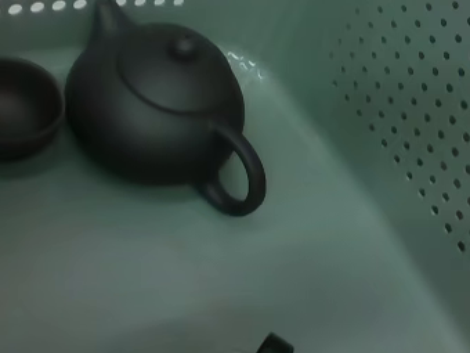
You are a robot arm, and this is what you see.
How far does the camera sit from the black handle at x=213, y=190? Give it in meters. Format: JSON
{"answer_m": 0.375}
How wide do my fingers need to spread to hold the dark teapot at x=152, y=92? Give it in meters. Format: JSON
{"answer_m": 0.082}
